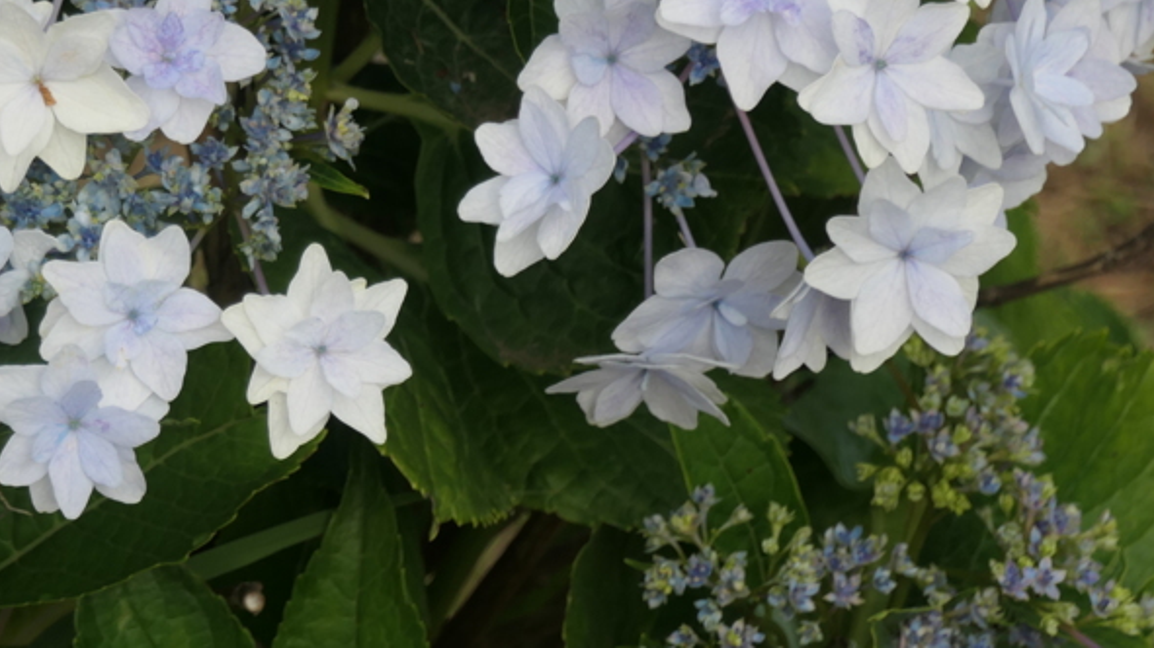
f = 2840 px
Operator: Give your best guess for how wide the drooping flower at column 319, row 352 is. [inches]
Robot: 1.6
